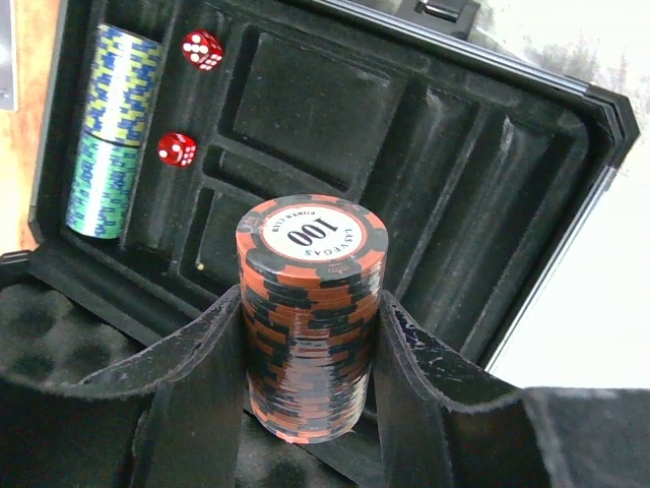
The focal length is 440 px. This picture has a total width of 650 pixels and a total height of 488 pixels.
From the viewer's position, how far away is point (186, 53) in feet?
0.90

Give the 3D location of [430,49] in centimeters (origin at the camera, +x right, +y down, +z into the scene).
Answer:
(4.9, -9.0, 20.1)

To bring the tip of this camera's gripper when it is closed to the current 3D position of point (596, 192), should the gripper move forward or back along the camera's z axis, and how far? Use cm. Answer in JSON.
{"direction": "forward", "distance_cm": 3.4}

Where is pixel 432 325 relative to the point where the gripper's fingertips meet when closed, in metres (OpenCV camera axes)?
(0.068, 0.031, 0.113)

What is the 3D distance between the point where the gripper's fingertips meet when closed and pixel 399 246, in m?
0.12

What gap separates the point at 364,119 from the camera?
0.26 meters

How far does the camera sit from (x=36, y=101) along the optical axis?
0.34 m

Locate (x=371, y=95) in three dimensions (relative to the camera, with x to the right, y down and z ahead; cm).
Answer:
(2.7, -8.5, 25.1)

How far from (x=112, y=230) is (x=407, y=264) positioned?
20.9 cm

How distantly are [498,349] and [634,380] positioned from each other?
0.313ft

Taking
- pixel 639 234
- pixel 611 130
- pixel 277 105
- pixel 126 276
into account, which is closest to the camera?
pixel 611 130

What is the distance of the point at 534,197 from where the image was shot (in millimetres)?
217

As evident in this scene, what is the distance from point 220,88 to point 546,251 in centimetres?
20.5

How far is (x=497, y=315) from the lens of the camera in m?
0.22

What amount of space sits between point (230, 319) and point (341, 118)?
0.18m

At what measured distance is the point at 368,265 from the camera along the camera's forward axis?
10.4 cm

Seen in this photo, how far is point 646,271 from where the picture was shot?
227mm

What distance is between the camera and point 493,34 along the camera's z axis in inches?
9.15

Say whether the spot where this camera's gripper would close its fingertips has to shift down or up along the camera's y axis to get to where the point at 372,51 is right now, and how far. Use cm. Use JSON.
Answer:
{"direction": "up", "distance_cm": 11.4}

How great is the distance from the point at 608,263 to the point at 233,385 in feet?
0.71

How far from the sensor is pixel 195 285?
0.31m

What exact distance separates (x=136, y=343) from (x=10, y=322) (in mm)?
88

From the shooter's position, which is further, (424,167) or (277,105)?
(277,105)

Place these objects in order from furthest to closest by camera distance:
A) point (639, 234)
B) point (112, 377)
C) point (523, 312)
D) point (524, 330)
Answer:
point (524, 330) → point (639, 234) → point (523, 312) → point (112, 377)

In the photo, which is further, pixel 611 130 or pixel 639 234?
pixel 639 234

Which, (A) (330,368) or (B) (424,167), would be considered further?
(B) (424,167)

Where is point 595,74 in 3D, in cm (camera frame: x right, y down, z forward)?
(13.8, -8.6, 21.9)
